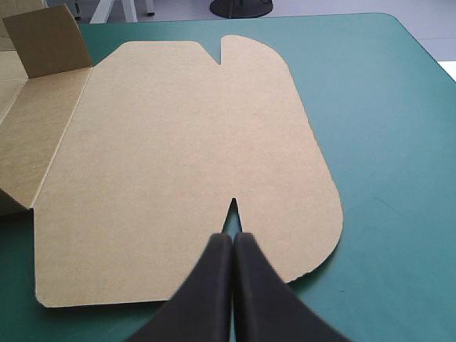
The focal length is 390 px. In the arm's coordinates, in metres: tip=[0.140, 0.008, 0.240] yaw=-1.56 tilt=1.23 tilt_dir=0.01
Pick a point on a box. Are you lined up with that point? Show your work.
Box: at (37, 123)
Where the gripper would land if lowered straight down: below the image
Offset right in the image ≈ -0.222 m
Offset up in the image ≈ 0.299 m
Image right, in the arm's axes = (cos(yaw), sin(yaw)) = (cos(-1.56), sin(-1.56)) = (0.011, -1.000)
Image up, in the arm's axes = (-sin(yaw), cos(yaw)) = (1.000, 0.011)
Move = offset right * image right + offset up * image up = -0.222 * (0.011, -1.000) + 0.299 * (1.000, 0.011) = (0.297, 0.225) m
Goal = tip + move = (0.140, 0.008) + (0.297, 0.225) = (0.437, 0.233) m
Distance to move = sqrt(0.297^2 + 0.225^2) = 0.373 m
Lined up (within 0.02 m)? 0.373 >= 0.02, so no
